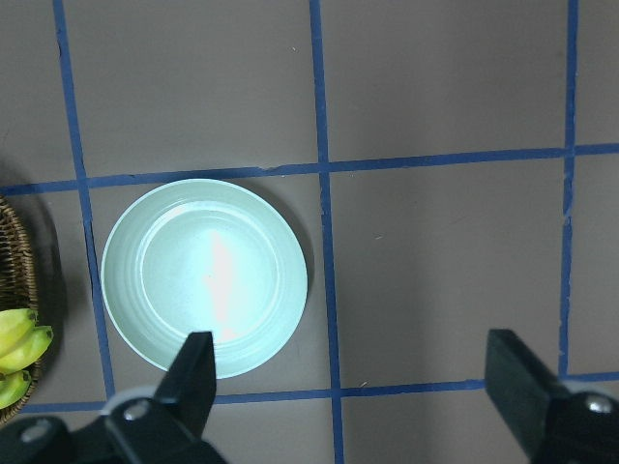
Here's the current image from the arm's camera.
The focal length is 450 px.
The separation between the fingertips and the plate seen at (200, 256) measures 31.9 centimetres.
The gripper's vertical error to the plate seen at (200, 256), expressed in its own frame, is 4.8 centimetres down.
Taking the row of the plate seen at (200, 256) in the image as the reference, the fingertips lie below it.
